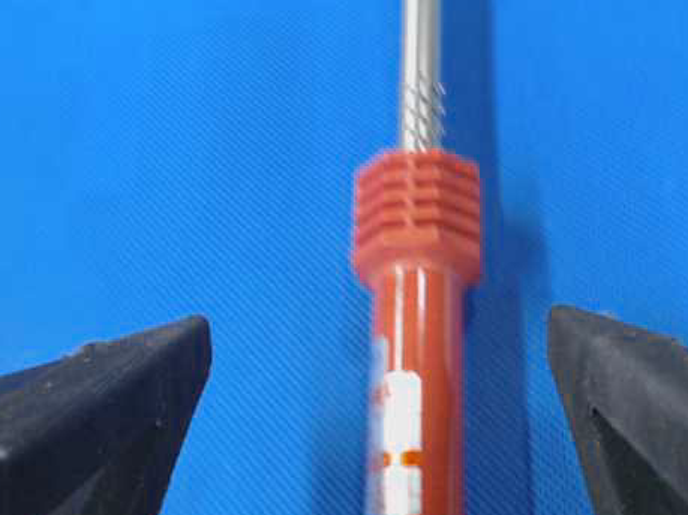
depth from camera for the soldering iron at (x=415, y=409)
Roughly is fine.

14 centimetres

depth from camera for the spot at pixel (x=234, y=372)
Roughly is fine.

18 centimetres

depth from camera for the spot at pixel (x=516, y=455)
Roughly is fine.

16 centimetres

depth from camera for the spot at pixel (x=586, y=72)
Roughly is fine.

20 centimetres

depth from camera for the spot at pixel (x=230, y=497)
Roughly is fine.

17 centimetres

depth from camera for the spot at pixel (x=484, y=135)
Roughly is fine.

20 centimetres

